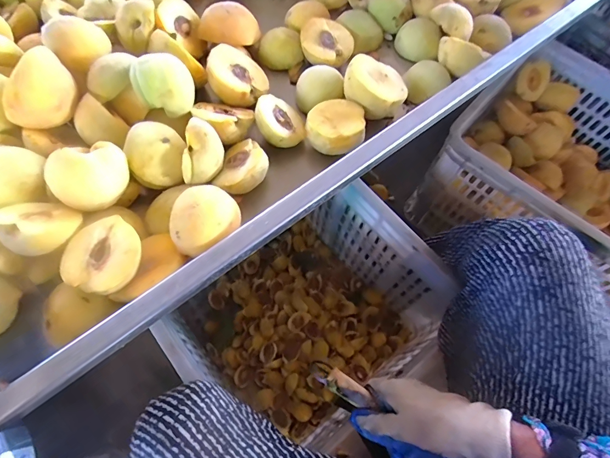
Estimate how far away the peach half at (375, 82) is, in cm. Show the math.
Opposite edges: (347, 65), (402, 104)
Actual size ≈ 7.7 cm
Size in the image = √((402 - 347)² + (104 - 65)²) = 67 px
Focal length ≈ 380 px
Depth = focal length × actual size / size in the image = 380 × 7.7 / 67 = 43.7 cm
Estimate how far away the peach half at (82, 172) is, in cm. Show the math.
Opposite edges: (43, 176), (130, 176)
Actual size ≈ 7.7 cm
Size in the image = 130 - 43 = 87 px
Depth = focal length × actual size / size in the image = 380 × 7.7 / 87 = 33.6 cm
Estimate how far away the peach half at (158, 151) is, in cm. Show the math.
Opposite edges: (154, 121), (154, 189)
Actual size ≈ 6.5 cm
Size in the image = 189 - 121 = 68 px
Depth = focal length × actual size / size in the image = 380 × 6.5 / 68 = 36.3 cm
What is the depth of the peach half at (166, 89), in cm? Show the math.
Opposite edges: (131, 84), (194, 84)
Actual size ≈ 6.6 cm
Size in the image = 194 - 131 = 63 px
Depth = focal length × actual size / size in the image = 380 × 6.6 / 63 = 39.8 cm
